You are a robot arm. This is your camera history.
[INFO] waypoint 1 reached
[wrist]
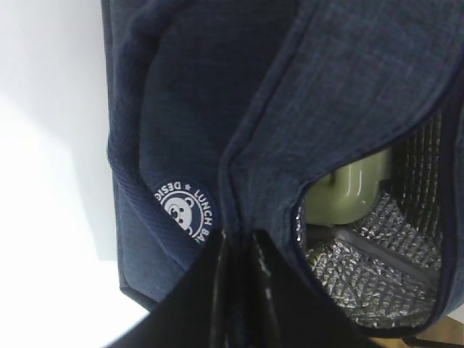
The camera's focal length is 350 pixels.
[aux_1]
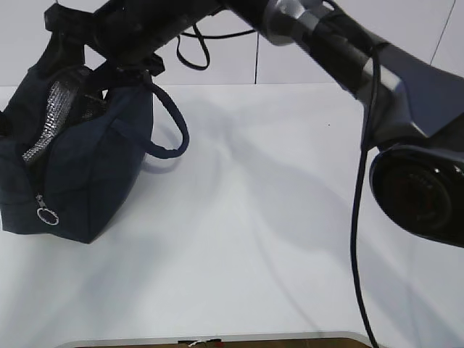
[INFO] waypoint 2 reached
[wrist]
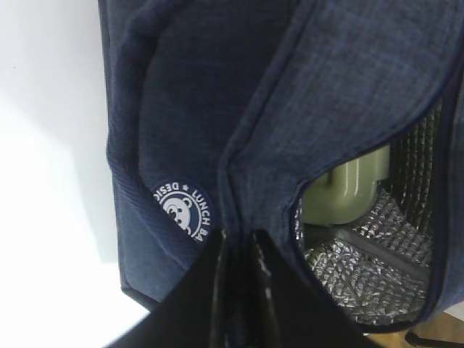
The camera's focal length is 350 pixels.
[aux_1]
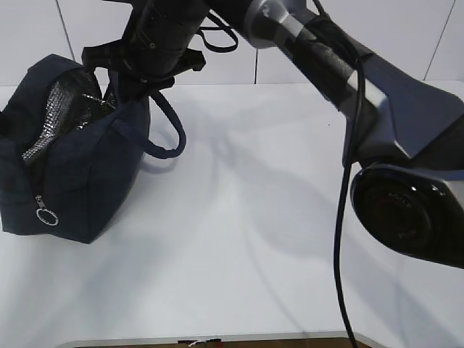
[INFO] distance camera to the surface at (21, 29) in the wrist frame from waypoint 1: 17 centimetres
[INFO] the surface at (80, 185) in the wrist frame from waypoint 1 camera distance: 19 centimetres
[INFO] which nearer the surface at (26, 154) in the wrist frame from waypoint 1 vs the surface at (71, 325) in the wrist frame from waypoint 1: The surface at (26, 154) in the wrist frame from waypoint 1
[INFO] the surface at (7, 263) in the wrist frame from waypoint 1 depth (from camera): 19 centimetres
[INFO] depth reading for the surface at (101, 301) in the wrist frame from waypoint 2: 21 centimetres
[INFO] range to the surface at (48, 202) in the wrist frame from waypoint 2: 19 centimetres
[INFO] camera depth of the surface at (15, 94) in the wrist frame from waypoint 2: 17 centimetres
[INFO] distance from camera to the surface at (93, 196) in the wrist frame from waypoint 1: 20 centimetres
